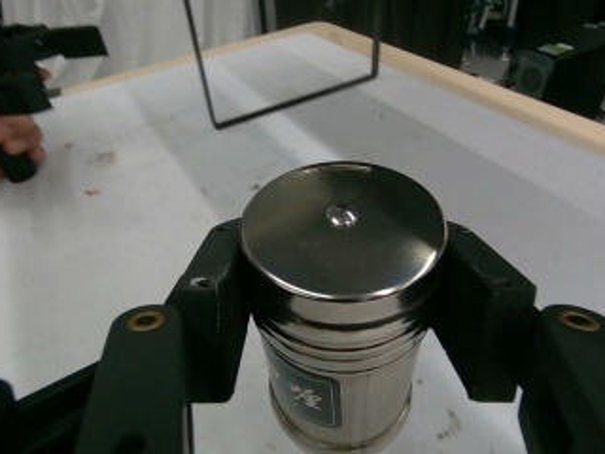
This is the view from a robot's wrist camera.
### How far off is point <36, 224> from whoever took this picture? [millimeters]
That's 314 mm.

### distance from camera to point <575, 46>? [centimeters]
Somewhere near 138.3 cm.

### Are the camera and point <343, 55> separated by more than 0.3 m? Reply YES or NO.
YES

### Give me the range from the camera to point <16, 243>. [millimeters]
299 mm.

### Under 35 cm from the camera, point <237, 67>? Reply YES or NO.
NO

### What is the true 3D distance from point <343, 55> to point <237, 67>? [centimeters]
13.8 cm or so.

